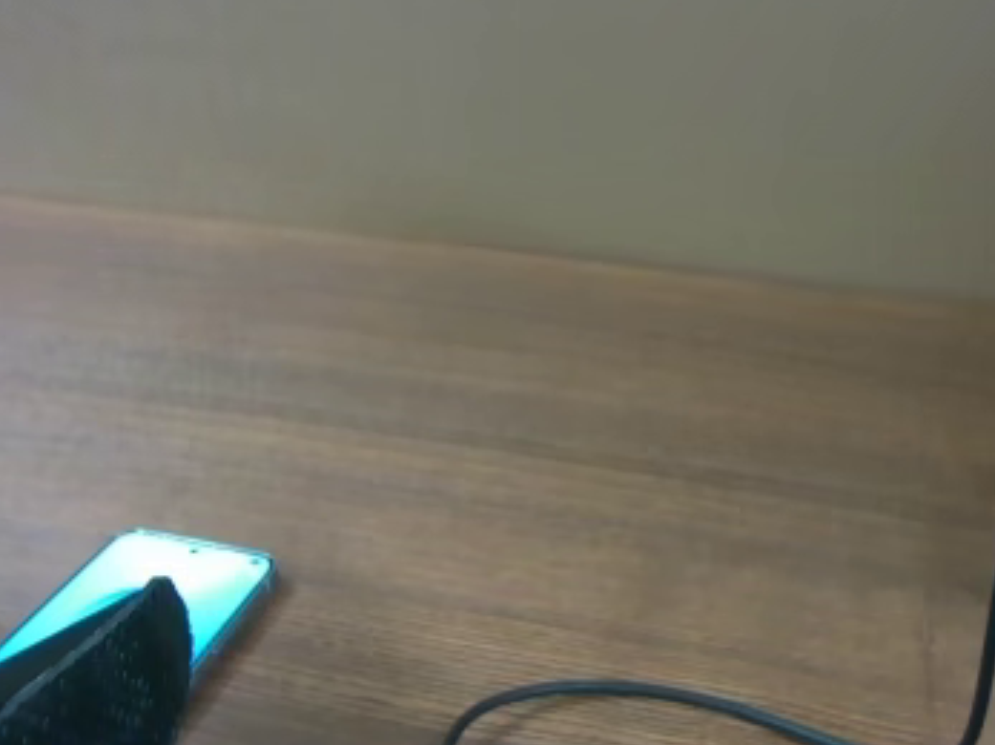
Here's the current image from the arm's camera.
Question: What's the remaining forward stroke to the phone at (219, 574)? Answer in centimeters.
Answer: 19.8cm

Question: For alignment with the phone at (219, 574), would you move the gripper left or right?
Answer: left

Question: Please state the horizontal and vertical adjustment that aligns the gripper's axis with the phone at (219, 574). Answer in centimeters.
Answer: left 15.8cm; down 16.6cm

